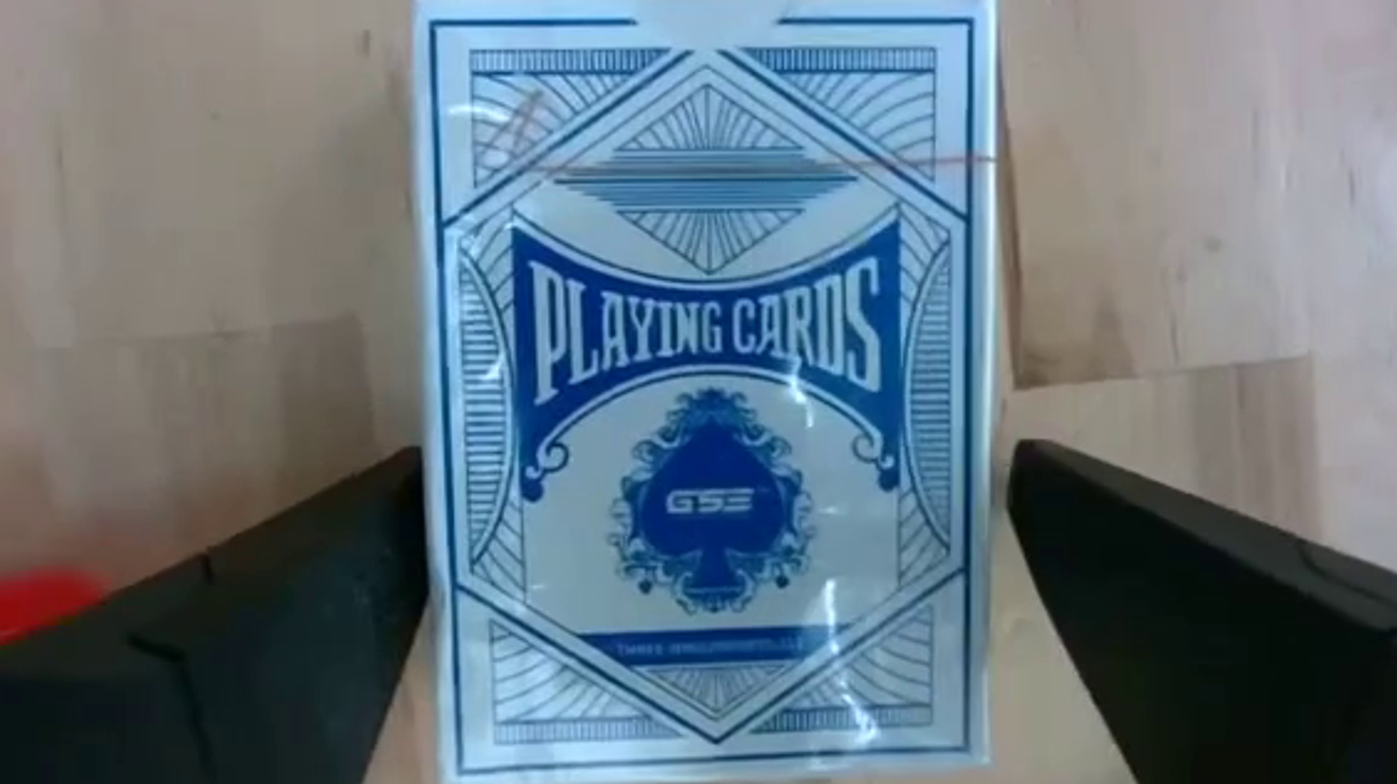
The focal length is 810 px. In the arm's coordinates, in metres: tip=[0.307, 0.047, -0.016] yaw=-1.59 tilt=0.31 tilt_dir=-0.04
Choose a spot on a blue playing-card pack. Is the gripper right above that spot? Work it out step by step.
Blue playing-card pack: at (710, 383)
Going straight down, the gripper lands at: (747, 490)
Error right in the picture ~ -0.006 m
Error up in the picture ~ 0.017 m
Picture right, in the arm's axes = (cos(yaw), sin(yaw)) = (cos(-1.59), sin(-1.59)) = (-0.019, -1.000)
Picture up, in the arm's axes = (-sin(yaw), cos(yaw)) = (1.000, -0.019)
Move = error right * picture right + error up * picture up = -0.006 * (-0.019, -1.000) + 0.017 * (1.000, -0.019) = (0.017, 0.006) m
Goal = tip + move = (0.307, 0.047) + (0.017, 0.006) = (0.324, 0.053) m
Length of the move = sqrt(0.017**2 + 0.006**2) = 0.018 m
Lined up (within 0.02 m)? 0.018 < 0.02, so yes
